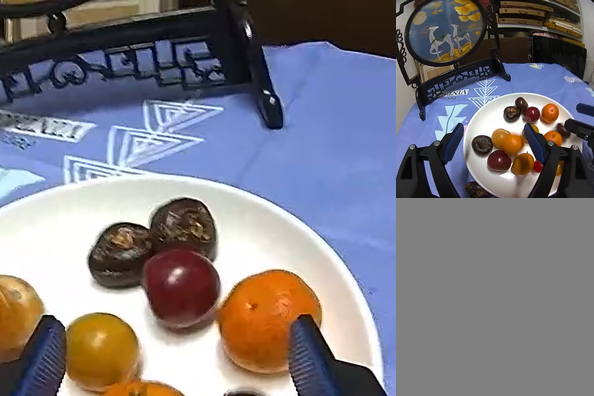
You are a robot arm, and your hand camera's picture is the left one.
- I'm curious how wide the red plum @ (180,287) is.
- 3.4 cm
